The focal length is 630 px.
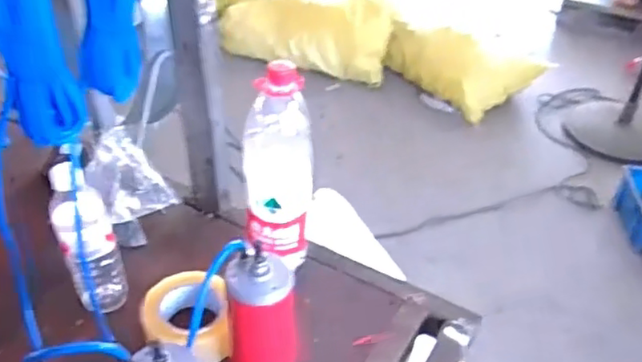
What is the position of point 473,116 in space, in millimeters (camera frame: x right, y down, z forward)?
(591, -247, 2487)

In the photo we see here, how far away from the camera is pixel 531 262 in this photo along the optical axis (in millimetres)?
2121

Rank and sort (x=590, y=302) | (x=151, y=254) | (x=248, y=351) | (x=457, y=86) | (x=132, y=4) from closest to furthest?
(x=132, y=4), (x=248, y=351), (x=151, y=254), (x=590, y=302), (x=457, y=86)

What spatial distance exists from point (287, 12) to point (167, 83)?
5.938ft

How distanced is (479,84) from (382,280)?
5.472 feet

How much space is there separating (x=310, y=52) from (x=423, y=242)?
1006mm

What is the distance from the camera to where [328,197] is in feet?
4.22

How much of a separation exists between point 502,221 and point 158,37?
1608 millimetres

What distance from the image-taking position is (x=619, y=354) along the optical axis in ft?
5.76

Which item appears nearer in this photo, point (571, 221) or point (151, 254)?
point (151, 254)

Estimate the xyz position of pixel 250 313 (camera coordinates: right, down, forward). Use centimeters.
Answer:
(-8.1, 15.1, 70.2)

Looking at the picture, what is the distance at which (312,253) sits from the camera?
93.9cm

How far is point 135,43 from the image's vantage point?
0.65 meters

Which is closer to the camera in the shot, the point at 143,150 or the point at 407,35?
the point at 143,150

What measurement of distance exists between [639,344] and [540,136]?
1103 millimetres

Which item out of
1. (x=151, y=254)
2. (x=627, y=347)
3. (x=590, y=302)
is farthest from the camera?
(x=590, y=302)

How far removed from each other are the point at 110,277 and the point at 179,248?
0.14 metres

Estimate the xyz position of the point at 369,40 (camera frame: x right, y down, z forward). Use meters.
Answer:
(0.205, -0.593, 2.706)

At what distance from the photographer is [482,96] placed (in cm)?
243.5

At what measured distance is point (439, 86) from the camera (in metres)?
2.52

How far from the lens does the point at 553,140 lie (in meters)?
2.61

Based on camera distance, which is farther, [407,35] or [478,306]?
[407,35]

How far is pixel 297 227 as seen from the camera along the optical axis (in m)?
0.86
